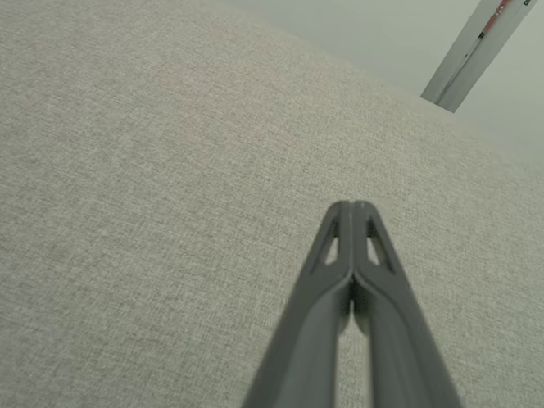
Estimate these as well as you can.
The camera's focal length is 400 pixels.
Does pixel <318, 275> appear closer to the camera than pixel <177, 352> in this picture?
Yes.
Does pixel <419, 270> appear closer to the camera than pixel <351, 43> in this picture?
Yes.
Does pixel <57, 225> appear closer to the camera than pixel <424, 144> in this picture?
Yes.
How far away from the viewer does pixel <121, 99> sit?
Pixel <121, 99> sits about 25.5 cm away.
